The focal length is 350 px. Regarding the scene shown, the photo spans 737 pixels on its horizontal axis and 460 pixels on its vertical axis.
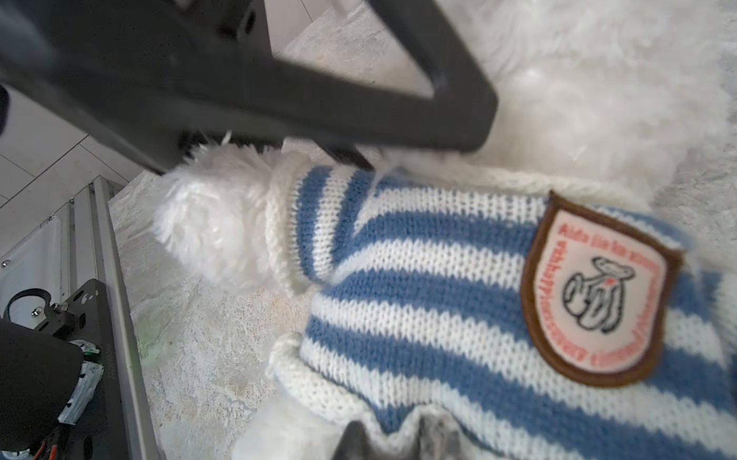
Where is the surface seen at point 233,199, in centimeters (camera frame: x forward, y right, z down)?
(9.8, -3.6, -0.7)

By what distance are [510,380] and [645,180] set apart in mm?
71

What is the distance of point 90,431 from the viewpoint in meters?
0.223

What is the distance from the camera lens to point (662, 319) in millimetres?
77

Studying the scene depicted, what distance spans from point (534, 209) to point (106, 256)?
40.2cm

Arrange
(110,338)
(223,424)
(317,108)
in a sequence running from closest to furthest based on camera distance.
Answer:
(317,108) < (223,424) < (110,338)

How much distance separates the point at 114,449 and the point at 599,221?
266 millimetres

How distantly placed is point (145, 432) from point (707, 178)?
32.7cm

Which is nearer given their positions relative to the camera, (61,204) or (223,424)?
(223,424)

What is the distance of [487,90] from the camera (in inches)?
3.30

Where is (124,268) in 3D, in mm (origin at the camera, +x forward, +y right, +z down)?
(334, -219, 33)

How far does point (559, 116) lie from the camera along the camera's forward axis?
0.304ft

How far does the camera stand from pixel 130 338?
0.276 meters

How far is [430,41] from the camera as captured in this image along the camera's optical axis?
76mm

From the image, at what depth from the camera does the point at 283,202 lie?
0.320ft

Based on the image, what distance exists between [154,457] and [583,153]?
0.840 ft

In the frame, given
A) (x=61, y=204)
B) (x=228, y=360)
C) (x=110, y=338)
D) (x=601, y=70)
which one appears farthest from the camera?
(x=61, y=204)

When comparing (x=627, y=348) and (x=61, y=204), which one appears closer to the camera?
(x=627, y=348)

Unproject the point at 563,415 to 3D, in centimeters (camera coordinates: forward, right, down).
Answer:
(7.2, 4.1, 3.7)

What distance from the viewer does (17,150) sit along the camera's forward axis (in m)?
0.430

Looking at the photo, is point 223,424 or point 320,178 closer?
point 320,178

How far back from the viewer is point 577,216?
8.3 cm

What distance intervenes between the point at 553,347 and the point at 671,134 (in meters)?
0.069
